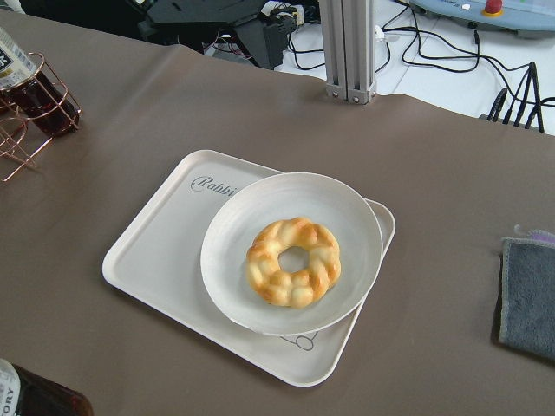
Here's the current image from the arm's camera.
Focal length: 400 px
Looking at this photo, is point (x=521, y=312) farther from the camera than point (x=76, y=56)? (yes/no)
Answer: No.
Looking at this photo, is point (x=285, y=187) farther from the camera than point (x=207, y=390)? (yes/no)
Answer: Yes.
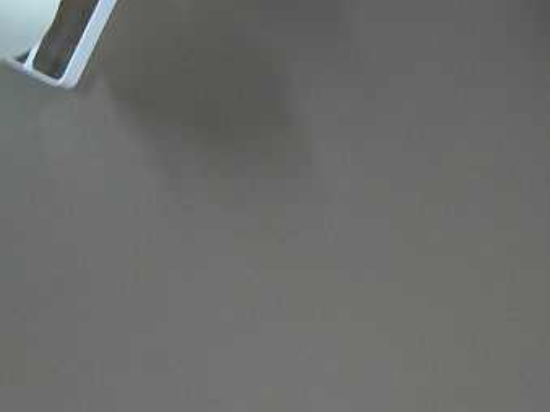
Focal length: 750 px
Looking at this photo, is point (x=494, y=377) farther from the camera than point (x=85, y=154)? (yes/no)
Answer: No.
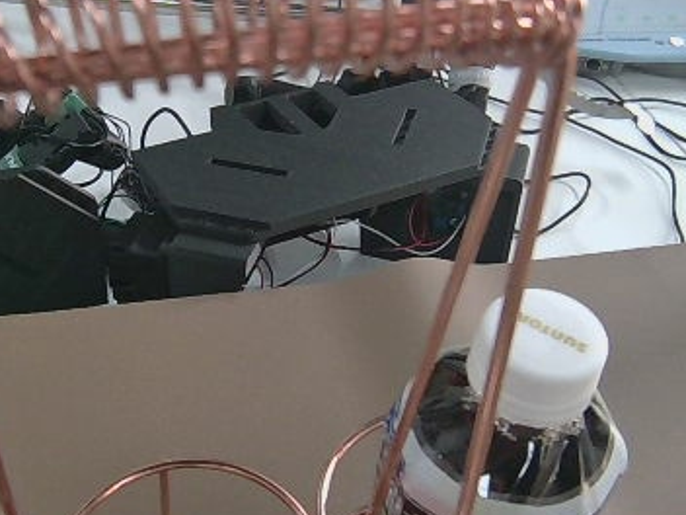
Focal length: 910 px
Looking at this photo, is point (x=151, y=506) farther from the camera than point (x=431, y=486)? (yes/no)
Answer: Yes.
